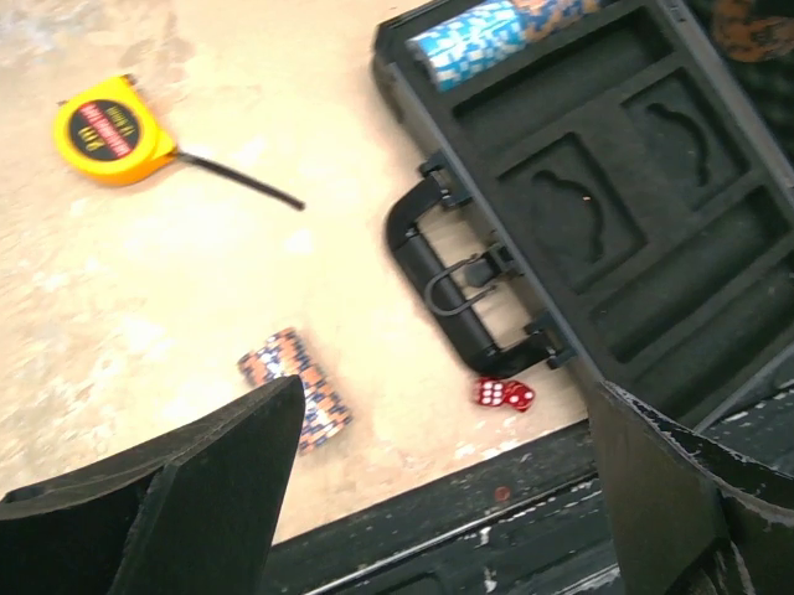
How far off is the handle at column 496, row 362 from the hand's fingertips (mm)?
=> approximately 210 mm
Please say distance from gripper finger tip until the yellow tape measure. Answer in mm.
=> approximately 296 mm
